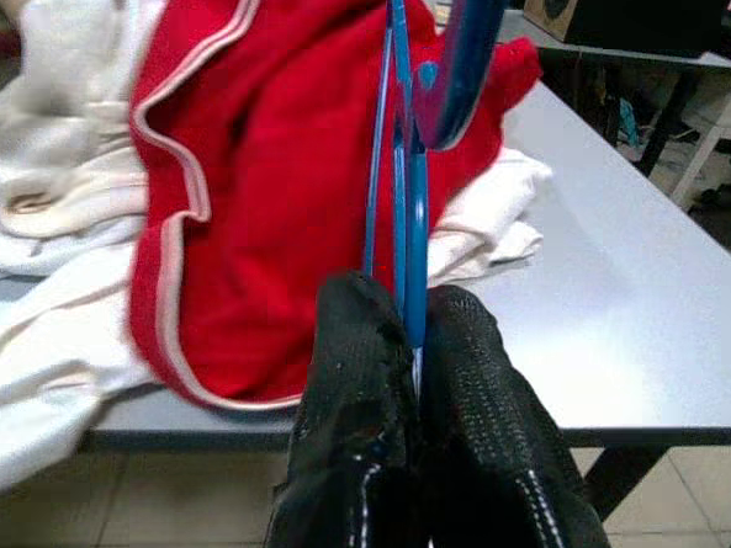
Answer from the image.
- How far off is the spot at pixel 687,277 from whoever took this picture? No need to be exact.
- ~13 inches
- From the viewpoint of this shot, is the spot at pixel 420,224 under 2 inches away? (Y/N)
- N
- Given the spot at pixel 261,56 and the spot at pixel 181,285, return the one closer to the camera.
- the spot at pixel 181,285
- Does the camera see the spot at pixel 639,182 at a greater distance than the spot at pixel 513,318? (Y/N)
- Y
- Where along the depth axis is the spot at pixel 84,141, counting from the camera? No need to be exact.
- ~11 inches
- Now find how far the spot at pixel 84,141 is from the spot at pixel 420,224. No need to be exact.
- ~10 inches
